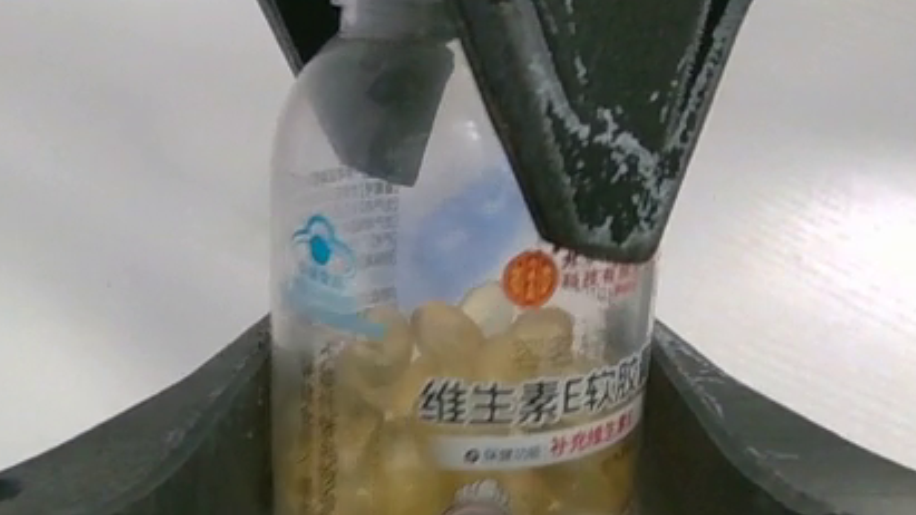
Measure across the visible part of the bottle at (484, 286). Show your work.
Actual size ≈ 4.7 cm
Endpoints: (273, 286), (651, 286)
Apparent size = 651 - 273 = 378 px
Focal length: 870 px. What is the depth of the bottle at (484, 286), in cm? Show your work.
Depth = focal length * actual size / apparent size = 870 * 4.7 / 378 = 10.8 cm
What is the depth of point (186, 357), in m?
0.455
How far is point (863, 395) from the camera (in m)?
0.392
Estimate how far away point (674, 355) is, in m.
0.119
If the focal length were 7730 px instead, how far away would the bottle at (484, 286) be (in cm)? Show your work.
Depth = focal length * actual size / apparent size = 7730 * 4.7 / 378 = 96.1 cm
